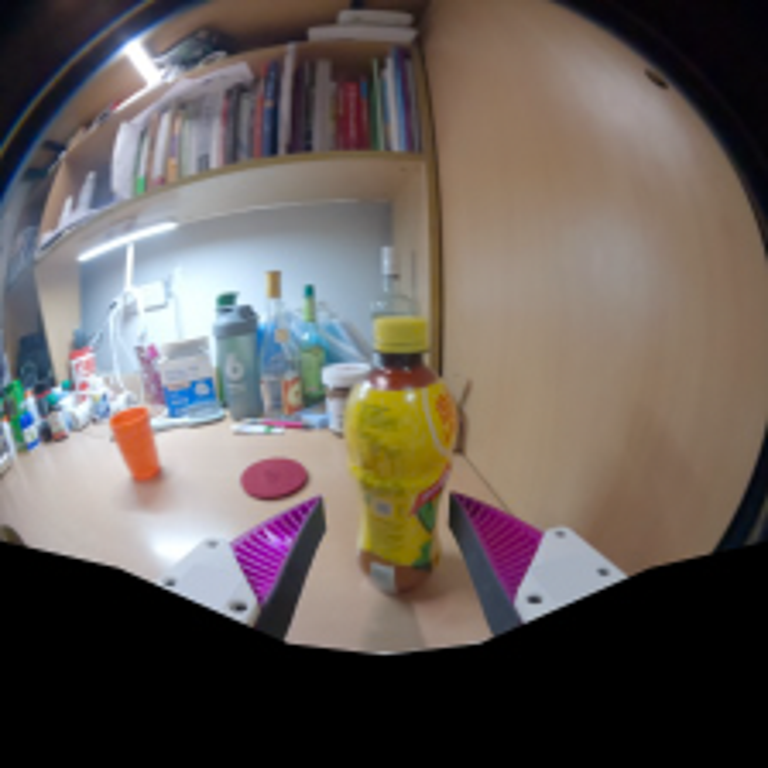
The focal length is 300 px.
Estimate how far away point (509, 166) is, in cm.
22.3
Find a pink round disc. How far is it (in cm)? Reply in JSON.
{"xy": [272, 478], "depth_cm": 35.4}
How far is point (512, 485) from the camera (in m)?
0.295
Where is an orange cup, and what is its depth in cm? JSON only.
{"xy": [132, 426], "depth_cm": 29.0}
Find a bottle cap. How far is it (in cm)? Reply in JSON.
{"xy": [402, 334], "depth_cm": 16.0}
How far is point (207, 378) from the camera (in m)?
0.562
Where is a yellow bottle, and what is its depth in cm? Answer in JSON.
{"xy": [399, 423], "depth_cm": 15.1}
